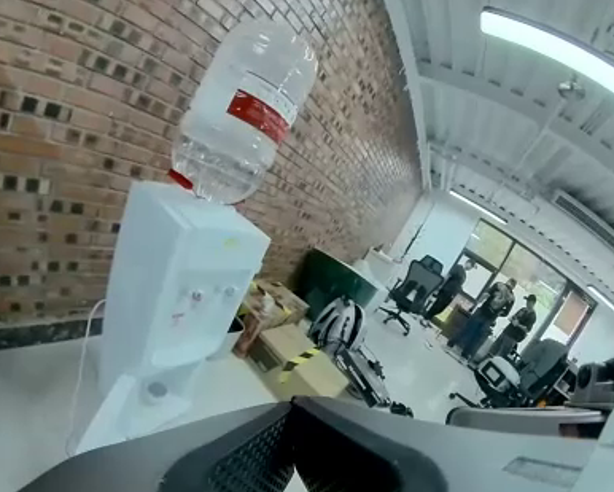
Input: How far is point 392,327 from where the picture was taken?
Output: 3.23 meters
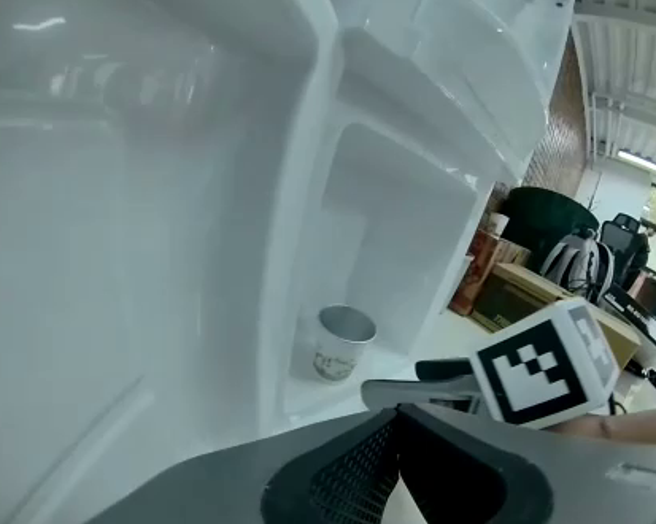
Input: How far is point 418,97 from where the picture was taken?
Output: 0.12 meters
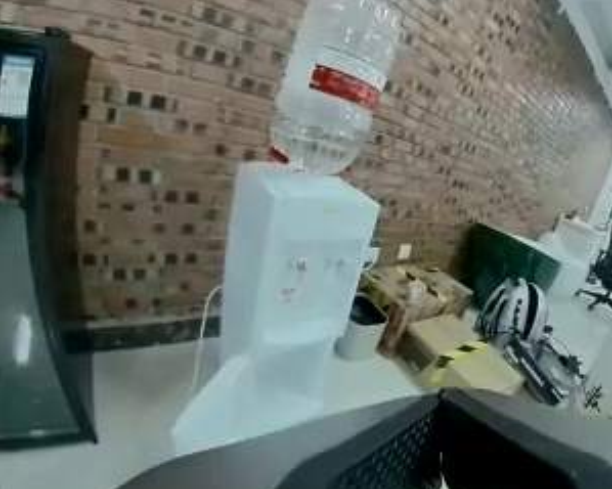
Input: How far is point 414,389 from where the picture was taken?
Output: 1.24 meters
